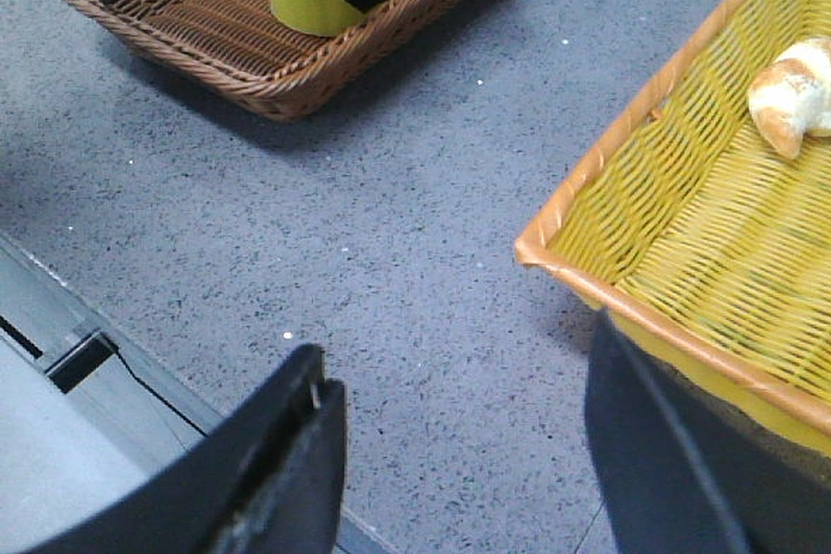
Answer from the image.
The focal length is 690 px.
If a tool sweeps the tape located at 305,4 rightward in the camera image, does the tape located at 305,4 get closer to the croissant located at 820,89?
Yes

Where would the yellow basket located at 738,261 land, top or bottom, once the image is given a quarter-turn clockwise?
Bottom

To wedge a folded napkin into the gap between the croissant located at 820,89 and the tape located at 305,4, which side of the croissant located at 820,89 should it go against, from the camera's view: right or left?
Left

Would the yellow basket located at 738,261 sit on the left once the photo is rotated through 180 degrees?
Yes

